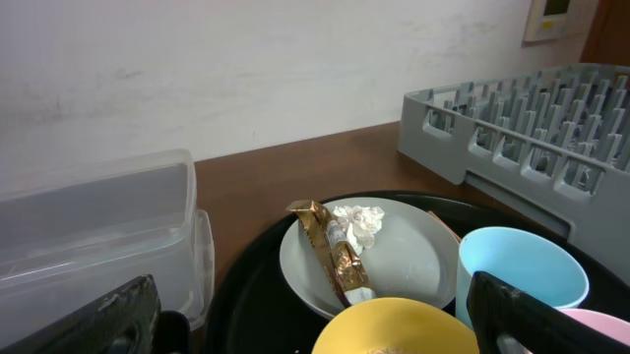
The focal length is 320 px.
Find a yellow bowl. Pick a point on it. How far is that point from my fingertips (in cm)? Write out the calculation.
Where the fingertips would meet: at (312, 291), depth ≈ 9.5 cm
Yellow bowl: at (392, 324), depth ≈ 23.0 cm
Forward = object depth − fingertip depth = 23.0 − 9.5 = 13.5 cm
Right of the fingertips ≈ 5.6 cm
Down from the fingertips ≈ 7.2 cm
Straight-line distance = √(forward² + right² + down²) = √(13.5² + 5.6² + 7.2²) = 16.3 cm
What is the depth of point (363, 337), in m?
0.23
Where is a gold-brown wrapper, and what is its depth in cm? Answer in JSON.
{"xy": [340, 261], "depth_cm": 30.4}
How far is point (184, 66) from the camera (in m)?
0.53
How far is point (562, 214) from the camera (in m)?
0.34
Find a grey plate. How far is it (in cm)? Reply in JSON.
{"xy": [409, 261], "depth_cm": 34.2}
